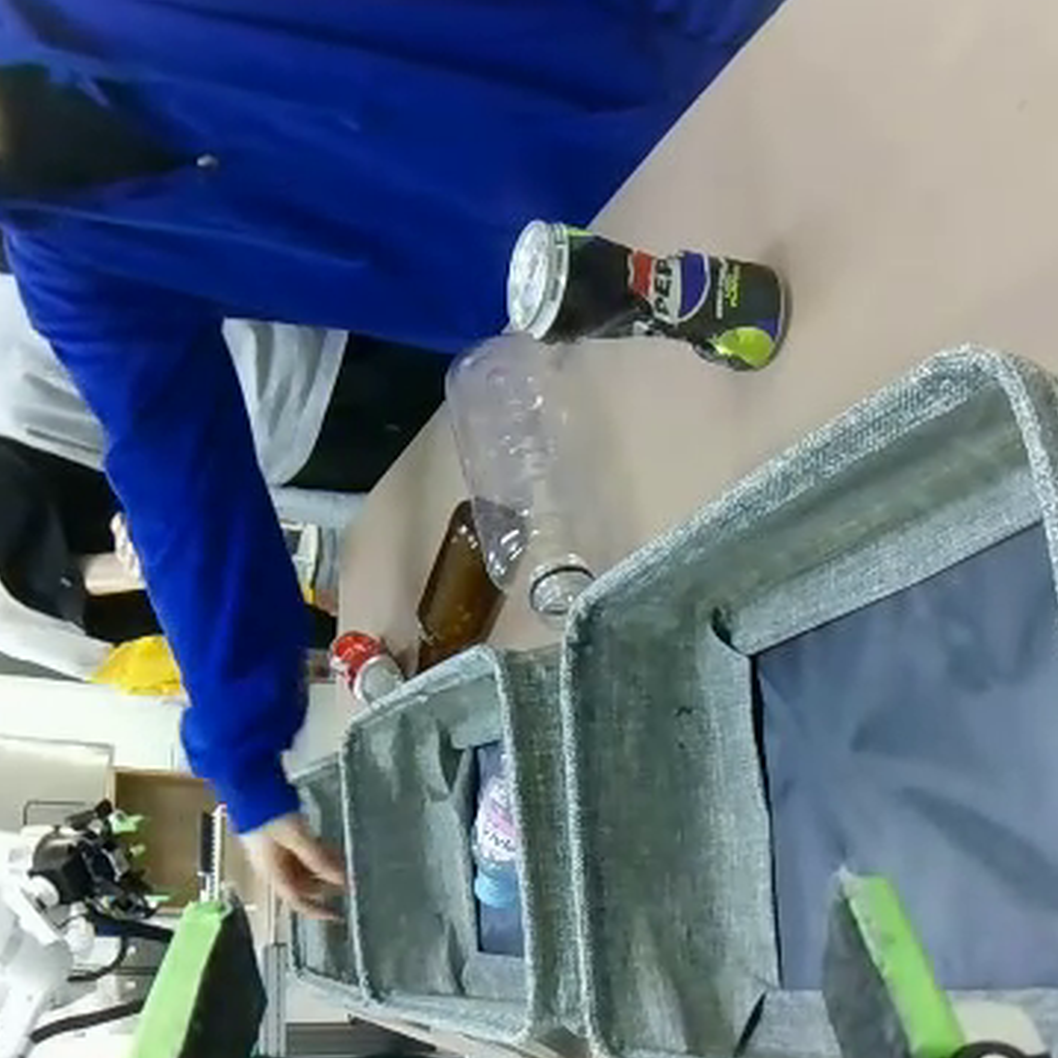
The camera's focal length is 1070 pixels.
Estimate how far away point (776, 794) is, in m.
0.477
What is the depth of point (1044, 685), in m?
0.339
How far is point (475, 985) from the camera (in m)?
0.757
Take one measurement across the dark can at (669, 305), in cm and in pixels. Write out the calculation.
Actual size: about 13.9 cm
Edges: (511, 274), (786, 328)
Apparent size = sqrt((786 - 511)^2 + (328 - 274)^2) = 280 px
